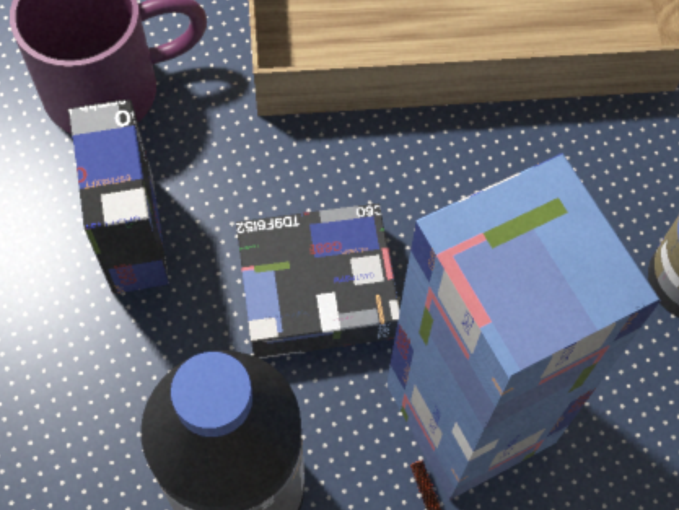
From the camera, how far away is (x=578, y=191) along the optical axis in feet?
1.432

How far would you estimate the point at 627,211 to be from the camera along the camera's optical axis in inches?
26.32

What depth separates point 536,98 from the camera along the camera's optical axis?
698mm

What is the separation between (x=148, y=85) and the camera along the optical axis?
675 millimetres

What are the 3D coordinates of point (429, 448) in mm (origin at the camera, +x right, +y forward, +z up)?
(46, 590, -100)

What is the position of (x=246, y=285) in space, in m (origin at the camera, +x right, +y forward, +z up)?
(-0.049, 0.615, -0.016)

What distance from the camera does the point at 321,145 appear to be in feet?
2.239

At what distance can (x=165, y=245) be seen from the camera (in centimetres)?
65.5

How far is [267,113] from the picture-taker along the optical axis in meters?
0.688

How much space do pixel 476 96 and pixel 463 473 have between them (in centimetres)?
24.9

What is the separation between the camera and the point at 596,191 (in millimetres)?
673

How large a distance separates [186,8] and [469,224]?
0.285 metres

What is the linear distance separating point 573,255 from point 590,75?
0.281 meters

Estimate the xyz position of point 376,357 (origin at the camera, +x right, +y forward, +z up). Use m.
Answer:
(0.021, 0.630, -0.056)

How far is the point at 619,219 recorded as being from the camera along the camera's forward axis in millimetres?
666
